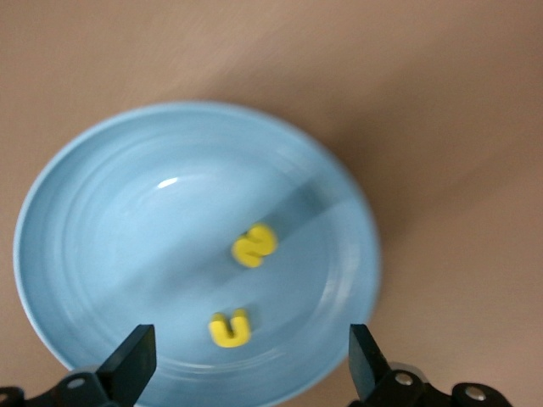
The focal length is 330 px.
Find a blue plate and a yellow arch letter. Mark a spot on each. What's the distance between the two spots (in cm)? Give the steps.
Blue plate: at (126, 220), depth: about 18.3 cm
Yellow arch letter: at (231, 328), depth: about 21.0 cm
Gap in the image plane: about 8.9 cm
Depth gap = 21.0 - 18.3 = 2.7 cm
Straight-line distance = sqrt(gap in the image plane^2 + depth gap^2) = sqrt(8.9^2 + 2.7^2) = 9.3 cm
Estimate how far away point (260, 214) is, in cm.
18.7
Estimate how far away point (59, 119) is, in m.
0.171
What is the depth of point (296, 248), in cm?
19.5
